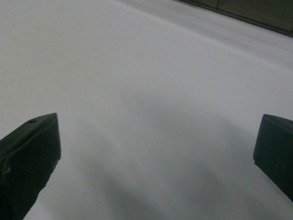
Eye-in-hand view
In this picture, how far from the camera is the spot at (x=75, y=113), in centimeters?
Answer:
15.1 cm.
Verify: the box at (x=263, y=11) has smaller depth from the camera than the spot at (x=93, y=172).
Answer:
Nope.
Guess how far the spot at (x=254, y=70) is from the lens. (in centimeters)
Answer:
16.3 cm.
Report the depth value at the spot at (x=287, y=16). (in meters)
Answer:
0.172 m.
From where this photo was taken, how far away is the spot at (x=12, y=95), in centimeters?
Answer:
16.5 cm.
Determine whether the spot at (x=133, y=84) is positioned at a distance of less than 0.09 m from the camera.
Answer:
Nope.
